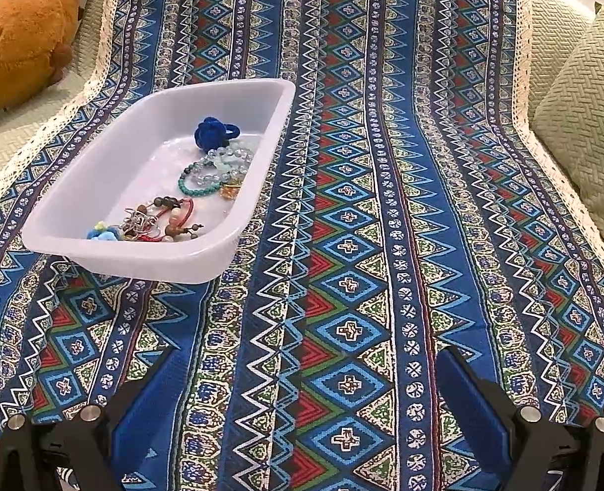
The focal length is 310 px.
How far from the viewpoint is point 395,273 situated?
225 mm

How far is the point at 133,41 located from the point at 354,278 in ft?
1.758

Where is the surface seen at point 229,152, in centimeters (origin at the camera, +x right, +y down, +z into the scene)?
(-8.5, -10.8, 33.9)

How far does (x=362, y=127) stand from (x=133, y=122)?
11.66 inches

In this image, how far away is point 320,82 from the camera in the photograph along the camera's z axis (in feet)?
1.368

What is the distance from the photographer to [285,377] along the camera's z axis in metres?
0.175

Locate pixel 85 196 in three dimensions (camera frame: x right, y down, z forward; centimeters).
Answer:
(-21.7, -5.2, 24.8)

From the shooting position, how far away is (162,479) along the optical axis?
5.08 inches

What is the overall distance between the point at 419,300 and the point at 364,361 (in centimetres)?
6.3

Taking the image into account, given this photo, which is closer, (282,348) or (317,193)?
(282,348)

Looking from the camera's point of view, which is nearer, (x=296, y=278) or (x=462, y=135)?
(x=296, y=278)

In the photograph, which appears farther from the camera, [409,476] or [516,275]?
[516,275]

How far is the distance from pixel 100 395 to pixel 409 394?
0.209 metres

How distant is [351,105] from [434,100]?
138 millimetres

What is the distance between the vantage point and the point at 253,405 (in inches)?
6.43

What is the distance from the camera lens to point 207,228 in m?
0.264

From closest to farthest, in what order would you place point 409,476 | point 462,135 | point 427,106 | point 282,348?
point 409,476 < point 282,348 < point 462,135 < point 427,106

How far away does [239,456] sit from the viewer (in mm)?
142

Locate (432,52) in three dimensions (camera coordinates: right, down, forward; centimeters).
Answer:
(20.3, -31.1, 38.5)

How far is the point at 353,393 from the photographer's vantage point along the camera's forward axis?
6.56 inches

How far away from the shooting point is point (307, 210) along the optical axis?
0.276 meters

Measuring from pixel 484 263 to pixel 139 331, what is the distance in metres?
0.283

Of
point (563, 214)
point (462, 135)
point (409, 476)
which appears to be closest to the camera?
point (409, 476)
